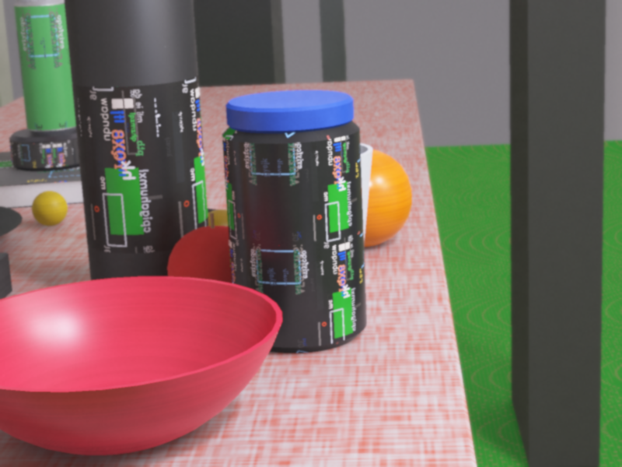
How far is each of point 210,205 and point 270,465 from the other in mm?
580

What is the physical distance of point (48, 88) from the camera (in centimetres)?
122.5

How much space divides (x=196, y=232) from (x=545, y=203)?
132.9 cm

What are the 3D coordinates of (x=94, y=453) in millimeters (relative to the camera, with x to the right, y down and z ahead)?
(-107, 109, 601)

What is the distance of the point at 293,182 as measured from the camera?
71.3 cm

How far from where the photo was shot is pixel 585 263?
207.8 centimetres

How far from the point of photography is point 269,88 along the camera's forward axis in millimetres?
1951

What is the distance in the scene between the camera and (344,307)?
2.439 ft

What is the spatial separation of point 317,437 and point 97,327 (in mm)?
168

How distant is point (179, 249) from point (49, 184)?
16.23 inches

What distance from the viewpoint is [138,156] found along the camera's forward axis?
0.822 metres

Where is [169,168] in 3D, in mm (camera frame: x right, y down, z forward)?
(-97, -44, 832)

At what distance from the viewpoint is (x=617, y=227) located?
3.790 meters

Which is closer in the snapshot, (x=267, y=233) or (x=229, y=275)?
(x=267, y=233)

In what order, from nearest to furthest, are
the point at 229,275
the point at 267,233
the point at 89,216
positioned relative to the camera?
1. the point at 267,233
2. the point at 229,275
3. the point at 89,216

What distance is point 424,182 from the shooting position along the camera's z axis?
3.961ft

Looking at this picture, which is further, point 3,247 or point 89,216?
point 3,247
